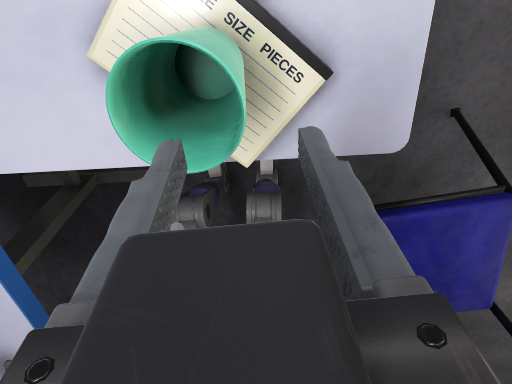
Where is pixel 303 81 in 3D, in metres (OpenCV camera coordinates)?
(0.047, -0.110, 0.330)

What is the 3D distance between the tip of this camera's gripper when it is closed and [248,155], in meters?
0.212

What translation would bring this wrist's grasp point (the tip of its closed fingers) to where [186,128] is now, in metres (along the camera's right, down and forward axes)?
(-0.053, -0.033, 0.121)

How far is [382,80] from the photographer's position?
34.4 cm

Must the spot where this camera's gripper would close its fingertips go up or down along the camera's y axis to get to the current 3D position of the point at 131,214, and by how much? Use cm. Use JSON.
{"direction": "down", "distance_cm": 2.9}

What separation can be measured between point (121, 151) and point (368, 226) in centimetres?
36.9

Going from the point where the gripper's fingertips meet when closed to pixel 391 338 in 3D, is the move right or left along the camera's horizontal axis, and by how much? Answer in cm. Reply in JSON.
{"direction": "right", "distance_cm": 3.0}

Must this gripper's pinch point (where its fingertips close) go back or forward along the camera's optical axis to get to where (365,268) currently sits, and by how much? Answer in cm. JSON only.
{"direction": "back", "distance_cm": 8.3}

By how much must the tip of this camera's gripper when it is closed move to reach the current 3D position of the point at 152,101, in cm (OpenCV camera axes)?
(-7.8, -5.3, 10.7)

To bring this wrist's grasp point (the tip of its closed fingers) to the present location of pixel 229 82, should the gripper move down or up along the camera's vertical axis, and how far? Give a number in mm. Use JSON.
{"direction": "up", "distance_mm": 87}

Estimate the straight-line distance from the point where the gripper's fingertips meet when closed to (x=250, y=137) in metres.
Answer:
0.202

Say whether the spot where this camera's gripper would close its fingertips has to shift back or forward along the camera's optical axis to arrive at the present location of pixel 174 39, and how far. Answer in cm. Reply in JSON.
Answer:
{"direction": "forward", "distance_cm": 2.5}

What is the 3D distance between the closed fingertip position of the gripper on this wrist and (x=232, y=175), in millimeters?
1139

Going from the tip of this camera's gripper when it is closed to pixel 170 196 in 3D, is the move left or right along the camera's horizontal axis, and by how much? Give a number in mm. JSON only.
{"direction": "left", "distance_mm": 26}

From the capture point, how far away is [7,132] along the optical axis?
0.394 meters

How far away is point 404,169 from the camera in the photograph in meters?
1.258

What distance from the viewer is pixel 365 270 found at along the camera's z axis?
0.083 meters

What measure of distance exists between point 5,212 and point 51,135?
1.369 meters

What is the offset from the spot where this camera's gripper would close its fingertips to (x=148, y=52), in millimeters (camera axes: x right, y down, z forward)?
(-70, -78, 70)

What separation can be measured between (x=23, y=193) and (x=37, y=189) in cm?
7.2
